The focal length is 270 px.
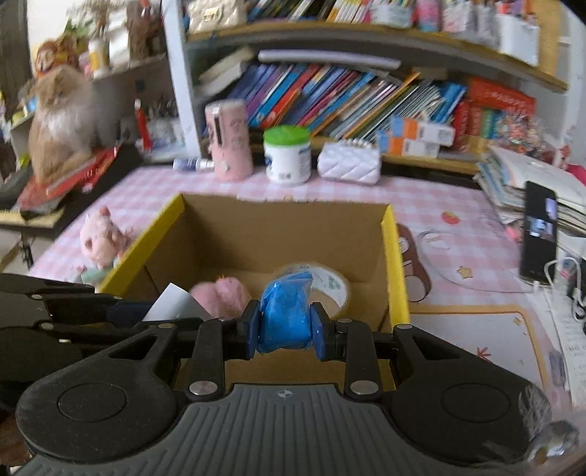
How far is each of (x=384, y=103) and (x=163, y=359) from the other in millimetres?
629

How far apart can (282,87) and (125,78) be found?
0.658 meters

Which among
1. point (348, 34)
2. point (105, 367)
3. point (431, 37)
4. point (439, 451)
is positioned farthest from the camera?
point (348, 34)

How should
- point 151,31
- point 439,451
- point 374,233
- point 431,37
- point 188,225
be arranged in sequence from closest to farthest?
point 439,451 < point 374,233 < point 188,225 < point 431,37 < point 151,31

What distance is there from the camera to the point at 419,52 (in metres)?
0.481

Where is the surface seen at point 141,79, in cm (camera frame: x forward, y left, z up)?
(78.3, 52.0, 60.8)

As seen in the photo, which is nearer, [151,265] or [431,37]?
[151,265]

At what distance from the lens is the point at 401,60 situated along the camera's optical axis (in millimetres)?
496

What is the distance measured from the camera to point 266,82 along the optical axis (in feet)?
1.850

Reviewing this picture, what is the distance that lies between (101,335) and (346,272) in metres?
0.271

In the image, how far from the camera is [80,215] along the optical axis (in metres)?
0.524

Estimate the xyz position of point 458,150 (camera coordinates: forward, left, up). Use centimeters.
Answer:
(54.4, -43.2, 22.8)

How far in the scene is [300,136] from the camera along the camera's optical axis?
1.587 ft

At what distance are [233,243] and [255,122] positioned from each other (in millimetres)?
421

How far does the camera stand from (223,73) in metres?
0.531

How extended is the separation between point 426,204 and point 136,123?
2.972 feet

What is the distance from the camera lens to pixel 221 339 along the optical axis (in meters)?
0.081

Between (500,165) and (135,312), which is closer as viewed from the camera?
(135,312)

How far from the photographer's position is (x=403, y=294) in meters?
0.173

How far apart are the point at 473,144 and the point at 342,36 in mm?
426

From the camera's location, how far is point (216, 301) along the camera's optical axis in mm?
265

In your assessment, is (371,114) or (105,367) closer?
(105,367)

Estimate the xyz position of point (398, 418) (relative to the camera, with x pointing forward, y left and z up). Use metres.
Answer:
(0.045, -0.024, -0.036)
